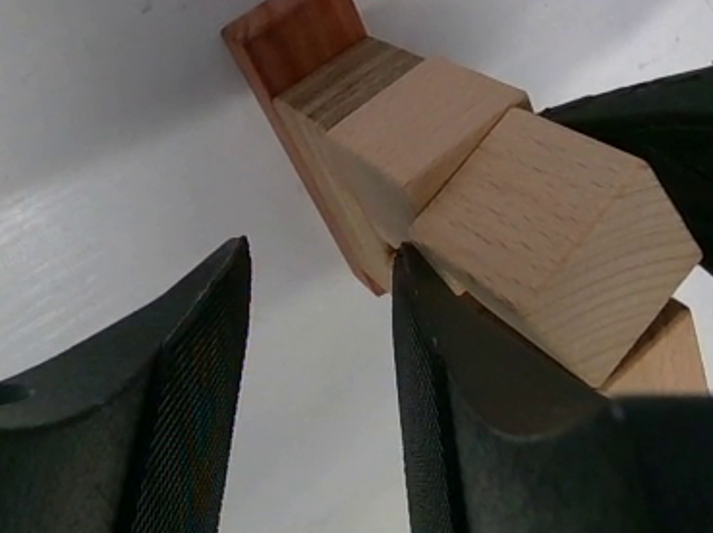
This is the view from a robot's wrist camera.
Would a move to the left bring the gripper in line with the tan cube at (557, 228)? No.
